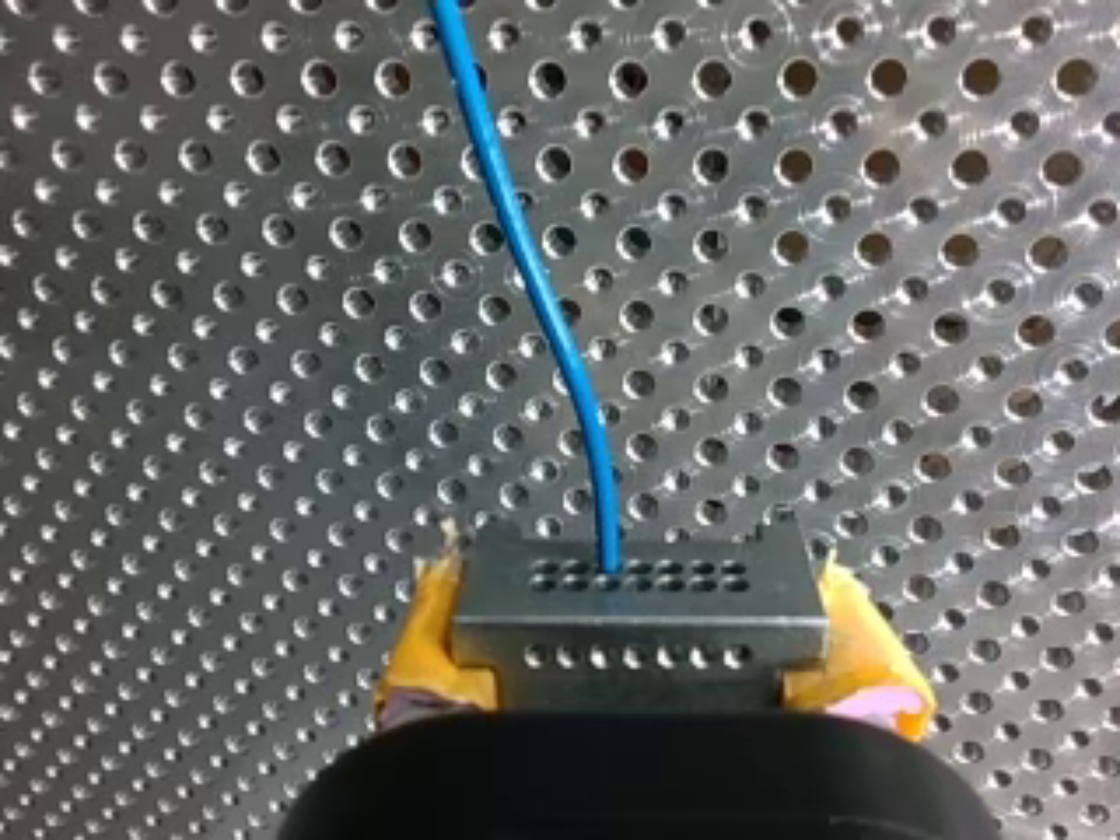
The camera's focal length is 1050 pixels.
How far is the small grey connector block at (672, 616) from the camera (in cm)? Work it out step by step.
Physical span ≈ 4.0 cm
Endpoints: (456, 616), (824, 616)
Span in the image = 824 - 456 = 368 px
Distance from the camera = focal length * physical span / span in the image = 1050 * 4.0 / 368 = 11.4 cm
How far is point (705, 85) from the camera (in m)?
0.25
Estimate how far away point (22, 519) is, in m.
0.36
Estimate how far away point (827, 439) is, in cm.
28.8
